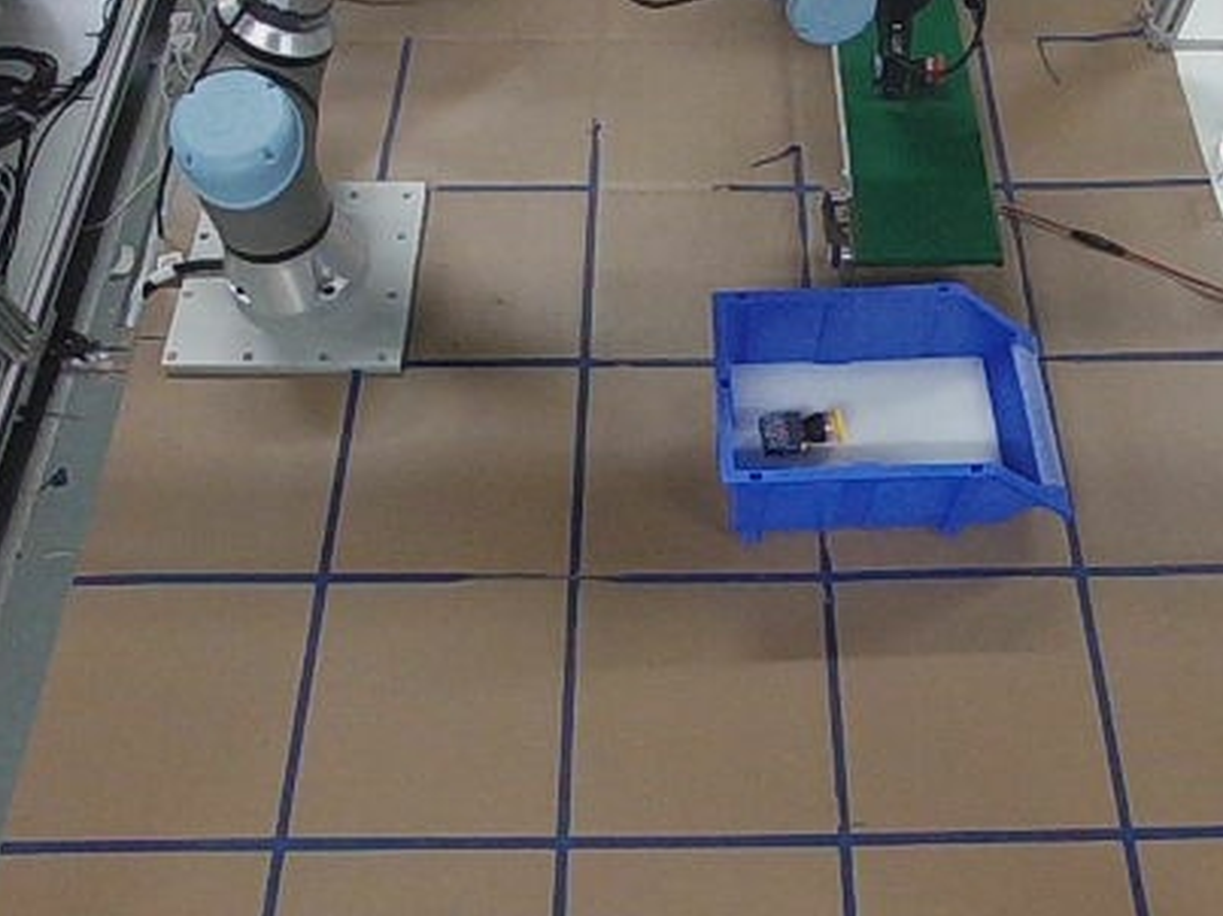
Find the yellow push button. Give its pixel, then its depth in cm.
(781, 432), 107.3 cm
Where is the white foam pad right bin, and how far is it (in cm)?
(899, 414), 111.2 cm
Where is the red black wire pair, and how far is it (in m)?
(1072, 232), 1.257 m
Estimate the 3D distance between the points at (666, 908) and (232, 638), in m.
0.46
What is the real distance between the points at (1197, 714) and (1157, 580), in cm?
12.5
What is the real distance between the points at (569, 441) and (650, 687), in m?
0.27
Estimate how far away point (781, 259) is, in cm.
124.7
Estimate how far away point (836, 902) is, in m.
0.92
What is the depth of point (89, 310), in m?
2.19
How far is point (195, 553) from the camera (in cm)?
107.3
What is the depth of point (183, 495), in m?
1.10
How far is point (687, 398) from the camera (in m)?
1.15
